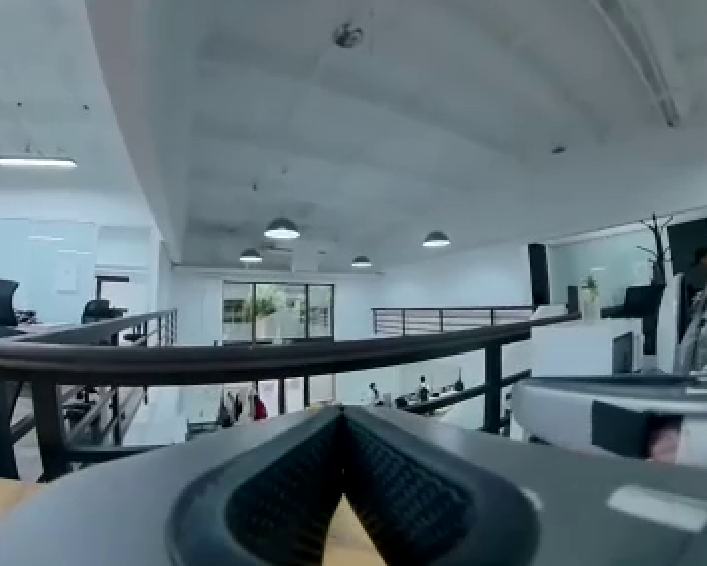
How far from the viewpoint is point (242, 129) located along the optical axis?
12.966ft

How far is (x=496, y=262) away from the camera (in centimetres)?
627.4

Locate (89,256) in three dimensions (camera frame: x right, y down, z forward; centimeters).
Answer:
(-416.0, -35.9, 386.8)

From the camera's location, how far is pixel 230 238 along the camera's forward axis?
6615 mm

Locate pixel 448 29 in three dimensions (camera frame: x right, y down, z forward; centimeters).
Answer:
(94.9, -248.4, 235.4)

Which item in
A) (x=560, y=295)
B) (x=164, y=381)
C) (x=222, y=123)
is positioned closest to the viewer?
(x=164, y=381)

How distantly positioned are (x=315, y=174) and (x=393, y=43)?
3104mm

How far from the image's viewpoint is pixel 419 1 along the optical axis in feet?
6.73

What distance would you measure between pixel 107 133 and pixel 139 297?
3.01 metres

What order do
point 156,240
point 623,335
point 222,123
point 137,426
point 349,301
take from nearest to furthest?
point 623,335
point 137,426
point 222,123
point 156,240
point 349,301

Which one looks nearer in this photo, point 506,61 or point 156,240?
point 506,61

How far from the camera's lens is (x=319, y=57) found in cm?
276.6

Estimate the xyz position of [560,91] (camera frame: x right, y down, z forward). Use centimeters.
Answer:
(272.5, -245.4, 307.6)

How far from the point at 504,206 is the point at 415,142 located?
254.0 cm

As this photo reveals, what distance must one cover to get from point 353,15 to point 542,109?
9.733 feet

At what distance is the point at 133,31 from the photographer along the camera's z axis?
32.58 inches

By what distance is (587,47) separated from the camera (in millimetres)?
2275

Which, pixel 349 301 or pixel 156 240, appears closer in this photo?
pixel 156 240

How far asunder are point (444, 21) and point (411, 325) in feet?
20.42

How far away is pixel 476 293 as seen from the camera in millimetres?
6484

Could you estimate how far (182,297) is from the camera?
19.614ft

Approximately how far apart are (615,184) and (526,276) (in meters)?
2.46

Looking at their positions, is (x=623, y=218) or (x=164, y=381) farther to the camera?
(x=623, y=218)
